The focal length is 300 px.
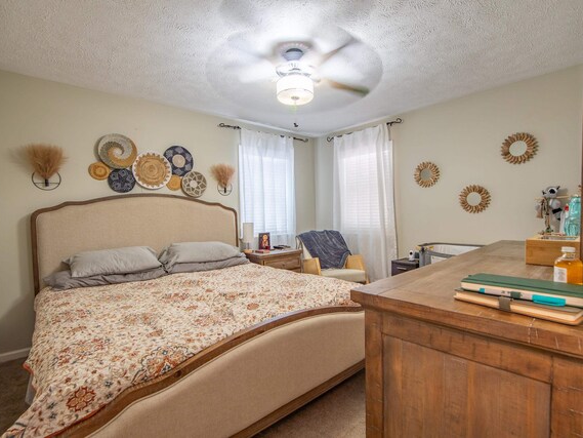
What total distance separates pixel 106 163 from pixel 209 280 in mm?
1697

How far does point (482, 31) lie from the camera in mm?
2109

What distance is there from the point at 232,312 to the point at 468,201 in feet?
9.83

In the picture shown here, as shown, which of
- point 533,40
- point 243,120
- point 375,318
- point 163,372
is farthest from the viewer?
point 243,120

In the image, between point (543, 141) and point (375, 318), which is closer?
point (375, 318)

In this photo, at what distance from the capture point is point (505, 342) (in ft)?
2.12

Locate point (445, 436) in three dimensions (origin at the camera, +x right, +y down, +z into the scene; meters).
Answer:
(0.39, 0.55, 0.75)

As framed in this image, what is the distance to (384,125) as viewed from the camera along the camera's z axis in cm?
413

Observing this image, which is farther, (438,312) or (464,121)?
(464,121)

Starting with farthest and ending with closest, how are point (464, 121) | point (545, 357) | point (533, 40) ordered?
1. point (464, 121)
2. point (533, 40)
3. point (545, 357)

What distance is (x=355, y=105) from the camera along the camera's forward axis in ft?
11.9

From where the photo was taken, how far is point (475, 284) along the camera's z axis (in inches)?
29.8

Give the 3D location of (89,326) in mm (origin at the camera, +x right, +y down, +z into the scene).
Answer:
(-1077, 576, 1669)

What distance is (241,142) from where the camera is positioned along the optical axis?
4217mm

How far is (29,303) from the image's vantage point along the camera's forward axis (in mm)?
2839

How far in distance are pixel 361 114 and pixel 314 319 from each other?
305 centimetres

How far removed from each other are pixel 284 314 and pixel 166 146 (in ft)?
8.90

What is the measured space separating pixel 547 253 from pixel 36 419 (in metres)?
1.96

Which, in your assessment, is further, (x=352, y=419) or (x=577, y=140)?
(x=577, y=140)

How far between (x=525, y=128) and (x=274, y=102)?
2.66 metres

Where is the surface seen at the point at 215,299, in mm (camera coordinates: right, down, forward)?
(-528, 559, 2146)

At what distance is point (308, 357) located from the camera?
70.6 inches

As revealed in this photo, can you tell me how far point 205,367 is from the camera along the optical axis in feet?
4.51
